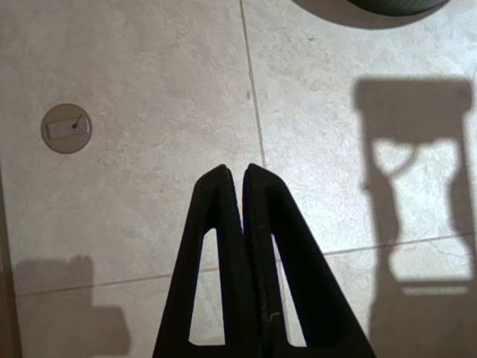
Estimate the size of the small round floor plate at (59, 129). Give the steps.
Real size ≈ 5.8 cm
Edges: (41, 129), (91, 129)
Size in the image = 91 − 41 = 50 px
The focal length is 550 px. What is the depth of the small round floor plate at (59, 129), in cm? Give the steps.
Distance from the camera = focal length × real size ÷ size in the image = 550 × 5.8 ÷ 50 = 63.8 cm
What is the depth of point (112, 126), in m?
0.633
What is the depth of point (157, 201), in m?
0.627
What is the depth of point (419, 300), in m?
0.622
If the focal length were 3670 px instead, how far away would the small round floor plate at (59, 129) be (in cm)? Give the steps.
Distance from the camera = focal length × real size ÷ size in the image = 3670 × 5.8 ÷ 50 = 425.7 cm
